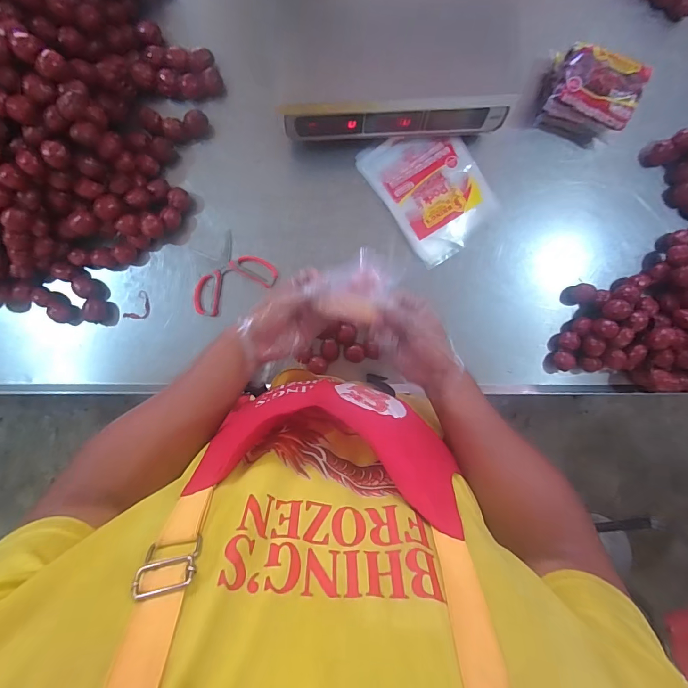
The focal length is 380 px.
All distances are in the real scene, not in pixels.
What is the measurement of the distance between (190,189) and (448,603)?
26.02 inches

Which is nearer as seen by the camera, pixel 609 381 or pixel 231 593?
pixel 231 593

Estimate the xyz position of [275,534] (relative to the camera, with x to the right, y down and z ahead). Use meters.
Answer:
(-0.045, 0.125, 0.247)

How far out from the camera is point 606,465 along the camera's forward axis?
1284 mm

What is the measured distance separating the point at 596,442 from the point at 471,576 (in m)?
1.320

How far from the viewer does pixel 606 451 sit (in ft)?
4.189

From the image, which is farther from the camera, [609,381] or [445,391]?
[609,381]

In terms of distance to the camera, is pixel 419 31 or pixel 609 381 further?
pixel 609 381

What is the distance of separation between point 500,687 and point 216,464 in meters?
0.231

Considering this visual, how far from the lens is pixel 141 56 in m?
0.605

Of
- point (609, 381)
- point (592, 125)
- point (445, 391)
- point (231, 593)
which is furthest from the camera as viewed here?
point (609, 381)

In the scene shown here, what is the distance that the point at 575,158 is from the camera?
0.648 metres

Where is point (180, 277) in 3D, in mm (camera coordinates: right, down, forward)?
(-278, -114, 642)

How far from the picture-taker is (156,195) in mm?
607

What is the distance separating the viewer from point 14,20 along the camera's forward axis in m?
0.487

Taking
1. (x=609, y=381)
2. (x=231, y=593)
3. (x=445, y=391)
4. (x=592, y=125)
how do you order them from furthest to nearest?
(x=609, y=381)
(x=592, y=125)
(x=445, y=391)
(x=231, y=593)

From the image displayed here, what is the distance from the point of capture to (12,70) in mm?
496

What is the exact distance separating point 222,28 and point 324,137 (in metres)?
0.263

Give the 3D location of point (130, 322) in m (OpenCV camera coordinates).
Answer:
(-0.363, -0.037, 0.640)

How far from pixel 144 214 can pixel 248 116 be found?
23.9cm

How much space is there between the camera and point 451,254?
64.4 centimetres

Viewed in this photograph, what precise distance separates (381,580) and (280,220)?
0.570 m

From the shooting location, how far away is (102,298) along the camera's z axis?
0.629 metres
